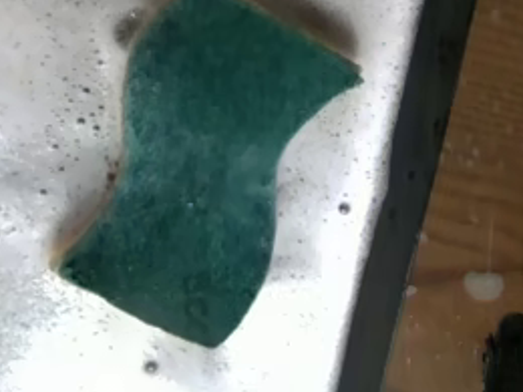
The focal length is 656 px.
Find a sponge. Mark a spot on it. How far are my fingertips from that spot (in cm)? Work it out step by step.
Where the fingertips would meet: pixel (223, 346), depth ≈ 9.5 cm
Sponge: pixel (210, 155), depth ≈ 22.4 cm
Forward = object depth - fingertip depth = 22.4 - 9.5 = 12.9 cm
Right of the fingertips ≈ -0.6 cm
Down from the fingertips ≈ -2.0 cm
Straight-line distance = sqrt(forward^2 + right^2 + down^2) = sqrt(12.9^2 + (-0.6)^2 + (-2.0)^2) = 13.1 cm
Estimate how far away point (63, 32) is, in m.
0.225
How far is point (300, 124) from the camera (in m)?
0.228
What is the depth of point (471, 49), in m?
0.252
